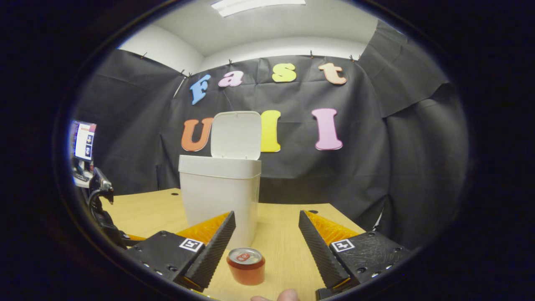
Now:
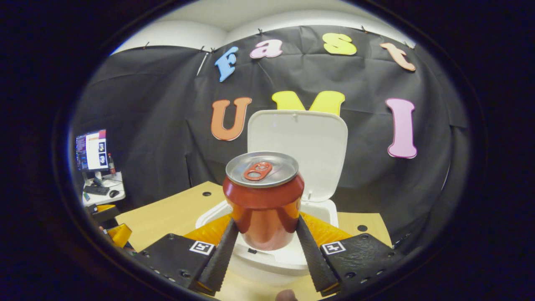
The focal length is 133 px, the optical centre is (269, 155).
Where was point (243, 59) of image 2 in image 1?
[212, 86]
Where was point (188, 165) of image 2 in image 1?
[158, 175]
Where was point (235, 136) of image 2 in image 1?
[200, 147]
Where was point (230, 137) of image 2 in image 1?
[197, 148]
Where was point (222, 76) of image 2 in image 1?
[195, 100]
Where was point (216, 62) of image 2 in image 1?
[191, 87]
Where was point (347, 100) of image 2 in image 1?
[282, 115]
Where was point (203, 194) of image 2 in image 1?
[171, 194]
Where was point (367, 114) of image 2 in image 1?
[297, 123]
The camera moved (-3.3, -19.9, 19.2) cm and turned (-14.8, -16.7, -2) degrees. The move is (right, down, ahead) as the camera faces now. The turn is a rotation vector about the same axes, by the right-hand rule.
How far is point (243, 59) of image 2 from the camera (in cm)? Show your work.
Match in image 1: (212, 86)
Lens distortion: too large to triangulate
Depth ~ 69.7 cm
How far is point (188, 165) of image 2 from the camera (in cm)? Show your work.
Match in image 1: (158, 175)
Lens distortion: too large to triangulate
Depth ~ 102.8 cm
